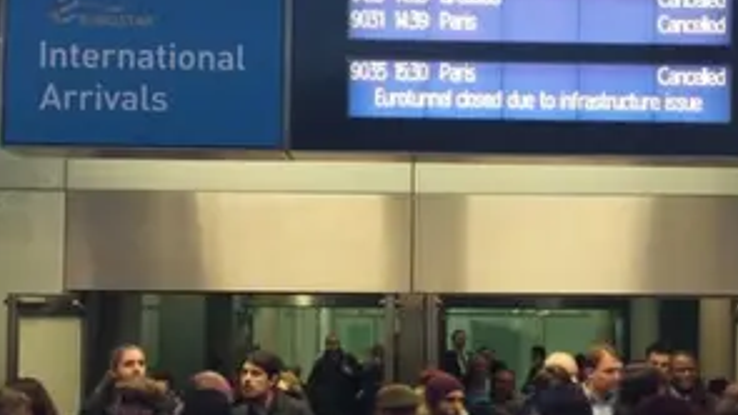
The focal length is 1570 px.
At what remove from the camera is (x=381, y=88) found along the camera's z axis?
6.99m

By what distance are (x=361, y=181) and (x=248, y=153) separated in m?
5.19

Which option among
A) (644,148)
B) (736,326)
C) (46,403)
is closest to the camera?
(644,148)

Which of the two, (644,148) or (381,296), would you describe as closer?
(644,148)

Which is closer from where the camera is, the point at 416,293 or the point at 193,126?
the point at 193,126

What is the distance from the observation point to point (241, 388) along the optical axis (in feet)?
29.1

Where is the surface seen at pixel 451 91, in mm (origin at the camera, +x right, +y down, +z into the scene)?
(369, -519, 6987)

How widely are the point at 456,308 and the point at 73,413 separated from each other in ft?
10.1

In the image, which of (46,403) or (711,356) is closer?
(46,403)

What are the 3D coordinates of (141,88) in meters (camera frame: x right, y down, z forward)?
(-1.00, -0.52, 6.96)

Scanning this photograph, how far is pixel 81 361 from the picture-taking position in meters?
12.2

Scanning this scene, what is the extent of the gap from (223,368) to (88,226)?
1528 millimetres

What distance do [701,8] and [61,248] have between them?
672cm

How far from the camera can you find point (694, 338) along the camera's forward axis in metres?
12.3

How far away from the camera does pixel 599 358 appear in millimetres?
9696

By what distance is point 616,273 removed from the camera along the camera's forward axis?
1214 centimetres

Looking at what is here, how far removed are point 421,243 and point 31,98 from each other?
18.4ft

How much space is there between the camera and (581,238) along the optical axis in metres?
12.2

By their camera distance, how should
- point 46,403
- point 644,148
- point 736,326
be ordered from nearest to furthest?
point 644,148 < point 46,403 < point 736,326

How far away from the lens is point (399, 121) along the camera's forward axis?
697 centimetres

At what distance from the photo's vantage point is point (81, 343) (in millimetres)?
12237

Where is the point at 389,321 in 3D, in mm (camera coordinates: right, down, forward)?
(155, 872, 11999)

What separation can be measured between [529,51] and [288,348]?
227 inches
